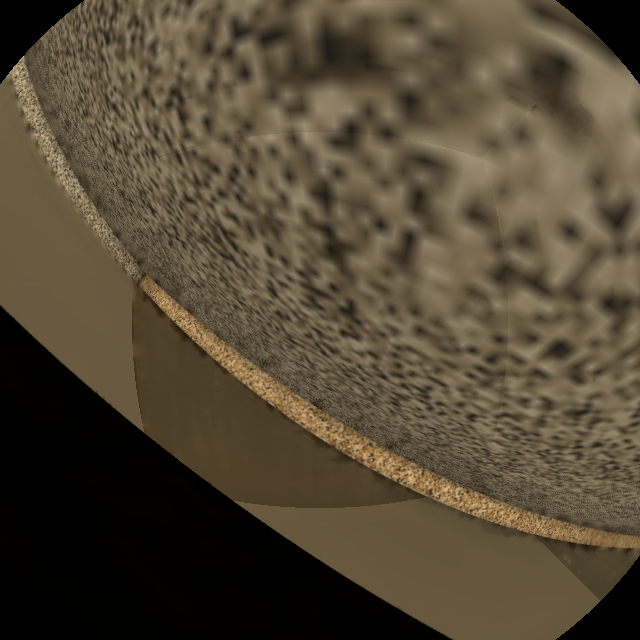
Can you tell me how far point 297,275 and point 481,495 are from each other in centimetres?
79.3

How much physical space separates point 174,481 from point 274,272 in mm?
126

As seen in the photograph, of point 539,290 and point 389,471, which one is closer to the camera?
point 539,290

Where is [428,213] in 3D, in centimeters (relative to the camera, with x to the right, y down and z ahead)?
(3.1, -3.0, 5.8)

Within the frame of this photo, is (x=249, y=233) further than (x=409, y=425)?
No

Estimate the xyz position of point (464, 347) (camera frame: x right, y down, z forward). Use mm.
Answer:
(64, 12, 92)

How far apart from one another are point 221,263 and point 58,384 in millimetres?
179

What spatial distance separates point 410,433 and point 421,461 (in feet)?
0.885

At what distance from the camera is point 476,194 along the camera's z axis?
1.76 inches

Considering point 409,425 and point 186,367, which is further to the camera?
point 409,425

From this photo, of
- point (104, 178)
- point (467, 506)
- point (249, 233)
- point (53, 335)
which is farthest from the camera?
point (467, 506)

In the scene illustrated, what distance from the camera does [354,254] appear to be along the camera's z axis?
9.1 cm

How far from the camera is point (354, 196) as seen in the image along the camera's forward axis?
0.069m

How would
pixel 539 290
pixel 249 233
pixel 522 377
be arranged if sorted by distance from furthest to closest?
1. pixel 249 233
2. pixel 522 377
3. pixel 539 290

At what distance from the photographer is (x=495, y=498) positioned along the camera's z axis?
420 millimetres

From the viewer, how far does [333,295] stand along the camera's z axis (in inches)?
4.95

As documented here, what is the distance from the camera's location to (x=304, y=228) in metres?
0.096

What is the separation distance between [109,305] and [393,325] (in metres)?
0.112

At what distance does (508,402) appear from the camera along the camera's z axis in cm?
9.8

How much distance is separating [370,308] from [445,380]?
0.064m

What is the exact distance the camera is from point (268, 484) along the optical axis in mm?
22

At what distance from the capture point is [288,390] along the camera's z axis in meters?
0.693

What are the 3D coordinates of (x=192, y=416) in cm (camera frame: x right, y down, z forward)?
(-1.7, 1.2, 2.6)
